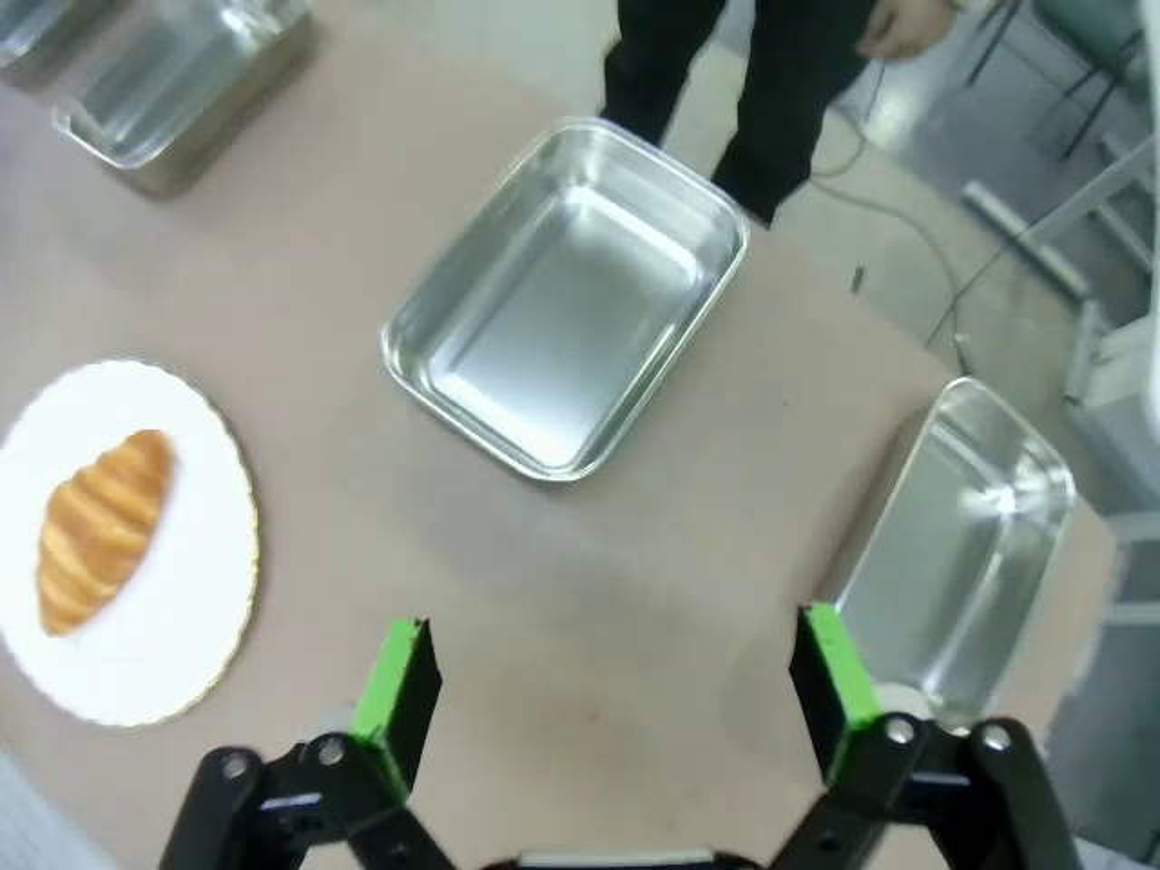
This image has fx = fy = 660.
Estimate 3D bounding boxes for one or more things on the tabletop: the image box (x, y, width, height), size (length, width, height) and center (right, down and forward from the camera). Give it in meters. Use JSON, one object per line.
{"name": "silver metal tray", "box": [823, 379, 252, 350], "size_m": [0.175, 0.139, 0.054], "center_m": [0.218, 0.064, 0.340]}
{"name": "silver metal tray", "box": [382, 120, 367, 360], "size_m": [0.185, 0.129, 0.051], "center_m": [-0.005, -0.075, 0.352]}

